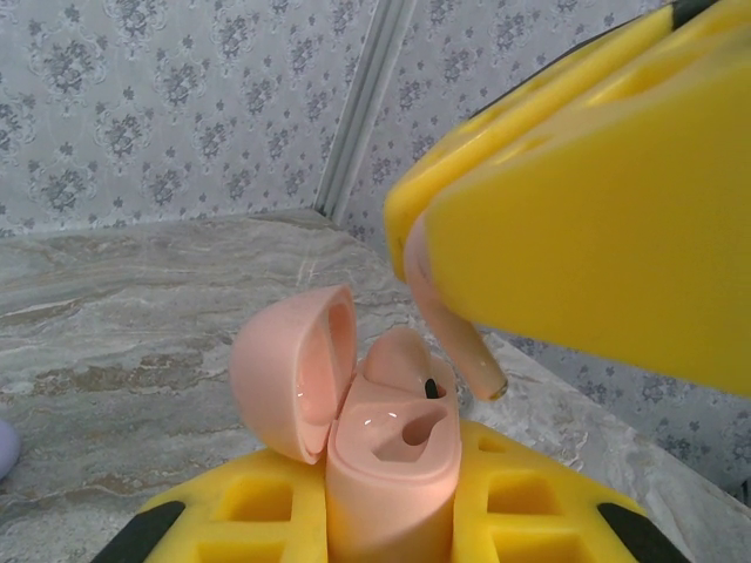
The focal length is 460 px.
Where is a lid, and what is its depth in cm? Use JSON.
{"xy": [293, 358], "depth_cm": 6.0}
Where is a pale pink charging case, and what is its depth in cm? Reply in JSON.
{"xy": [306, 395], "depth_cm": 6.6}
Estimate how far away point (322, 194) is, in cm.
82.4
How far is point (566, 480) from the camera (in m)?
0.062
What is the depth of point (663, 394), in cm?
58.2
